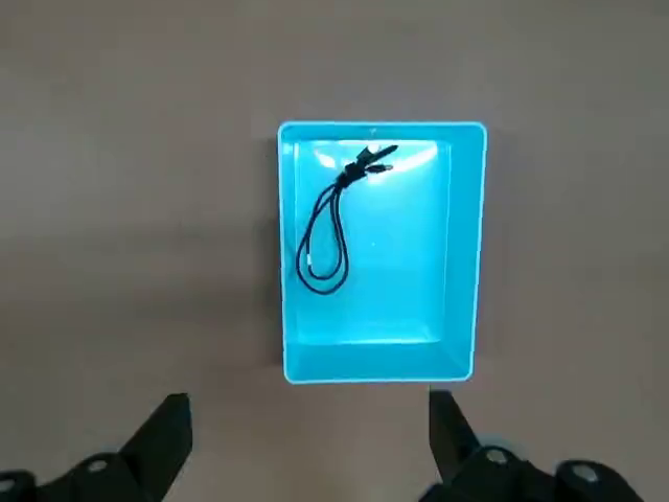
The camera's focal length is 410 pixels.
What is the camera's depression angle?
Approximately 80°.
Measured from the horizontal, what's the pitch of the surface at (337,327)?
Approximately 2°.
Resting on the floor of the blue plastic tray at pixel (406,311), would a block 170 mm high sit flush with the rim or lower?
No.
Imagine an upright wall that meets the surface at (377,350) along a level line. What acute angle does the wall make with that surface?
Approximately 6°.
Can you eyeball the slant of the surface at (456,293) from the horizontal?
Approximately 83°.
